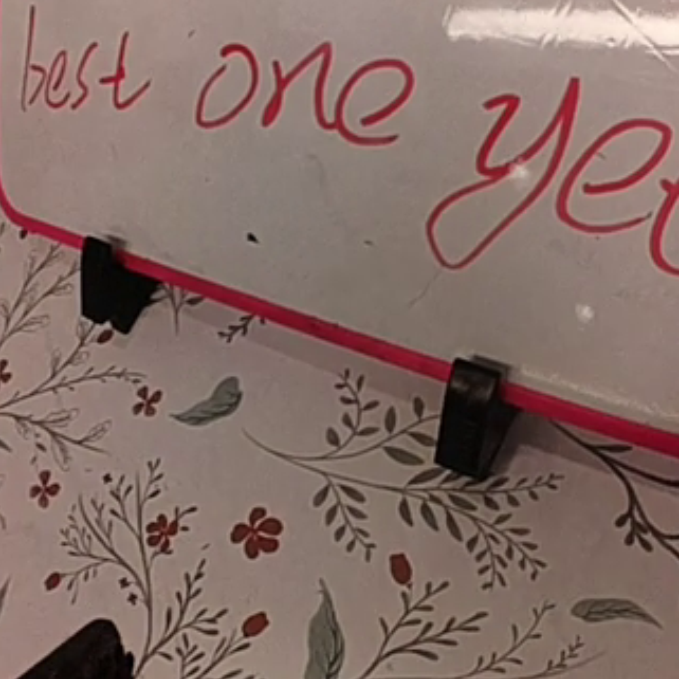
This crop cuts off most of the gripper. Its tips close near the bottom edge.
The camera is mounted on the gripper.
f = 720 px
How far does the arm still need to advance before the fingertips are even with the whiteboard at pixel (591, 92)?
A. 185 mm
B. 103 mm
B
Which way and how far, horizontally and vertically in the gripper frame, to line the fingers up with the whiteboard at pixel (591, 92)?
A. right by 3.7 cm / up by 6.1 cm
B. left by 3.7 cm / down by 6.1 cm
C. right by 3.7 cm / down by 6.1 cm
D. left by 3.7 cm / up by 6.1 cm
A
